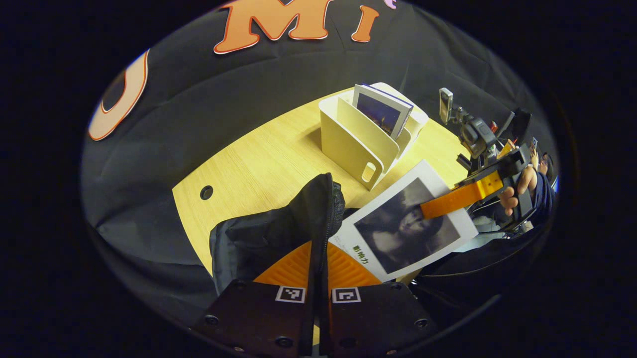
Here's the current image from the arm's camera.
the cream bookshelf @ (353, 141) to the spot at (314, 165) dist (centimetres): 17.1
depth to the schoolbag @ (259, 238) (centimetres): 32.5
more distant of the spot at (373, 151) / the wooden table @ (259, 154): wooden table @ (259, 154)
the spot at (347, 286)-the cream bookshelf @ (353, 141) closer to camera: spot at (347, 286)
